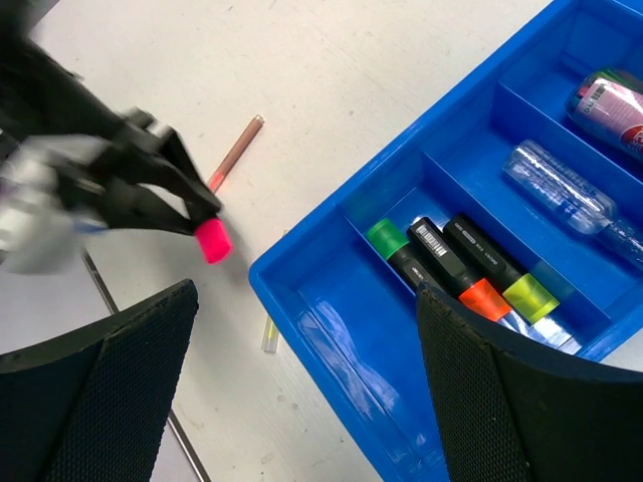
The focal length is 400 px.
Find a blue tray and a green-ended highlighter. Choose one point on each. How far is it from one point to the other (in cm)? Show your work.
Blue tray: at (343, 308), depth: about 36.2 cm
Green-ended highlighter: at (507, 276), depth: about 30.8 cm
Offset across the image: about 13.1 cm
Depth offset = 36.2 - 30.8 = 5.4 cm
Total distance = sqrt(offset across the image^2 + depth offset^2) = sqrt(13.1^2 + 5.4^2) = 14.2 cm
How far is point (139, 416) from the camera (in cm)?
10.3
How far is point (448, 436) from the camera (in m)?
0.111
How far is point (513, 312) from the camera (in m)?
0.312
